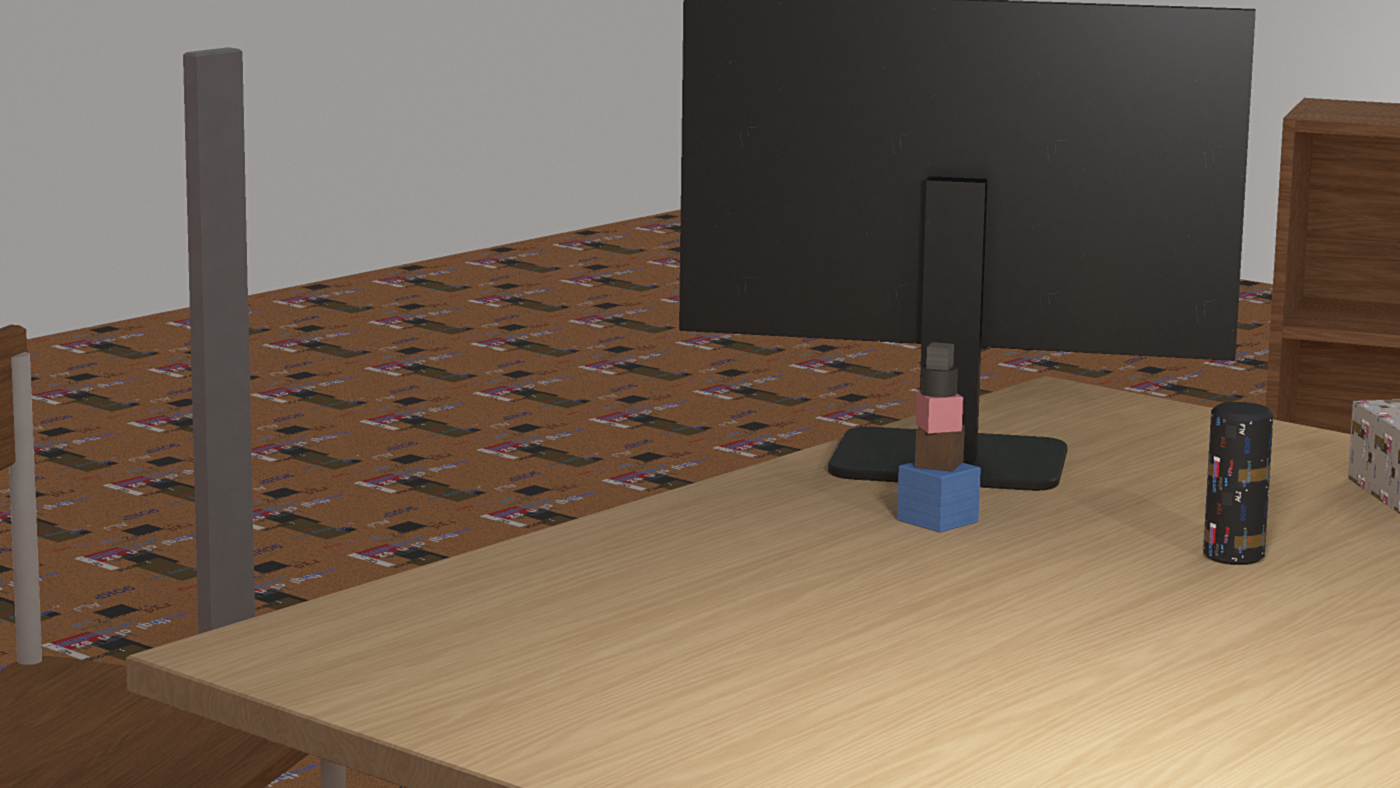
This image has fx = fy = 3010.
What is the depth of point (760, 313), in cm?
290.6
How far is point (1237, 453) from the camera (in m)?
2.567
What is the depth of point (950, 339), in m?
2.851
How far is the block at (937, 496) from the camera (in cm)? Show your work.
Physical span ≈ 7.2 cm
Opposite edges: (898, 496), (978, 498)
Apparent span = √((978 - 898)² + (498 - 496)²) = 80 px
Distance from the camera = focal length × physical span / apparent span = 3010 × 7.2 / 80 = 270.9 cm
